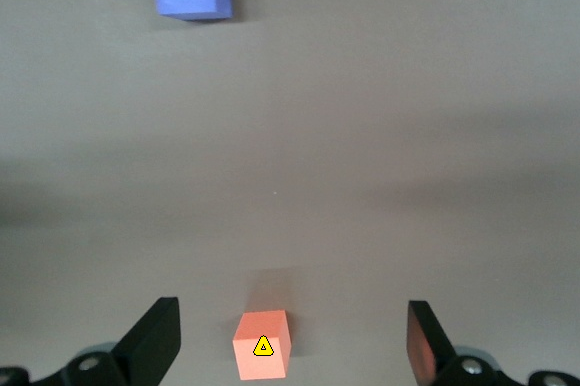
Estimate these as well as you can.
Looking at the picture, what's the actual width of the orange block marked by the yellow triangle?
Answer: 81 mm
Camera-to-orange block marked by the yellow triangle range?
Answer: 494 mm
